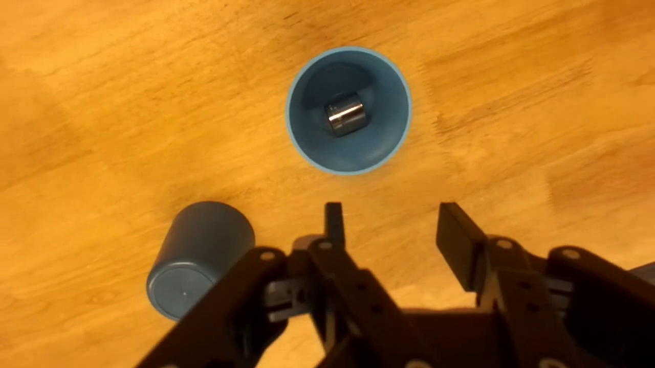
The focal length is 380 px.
**Question:** How much deeper does the spot at pixel (77, 68) sit in the image than the spot at pixel (509, 324), in mm? Answer in JSON.
**Answer:** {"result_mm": 208}

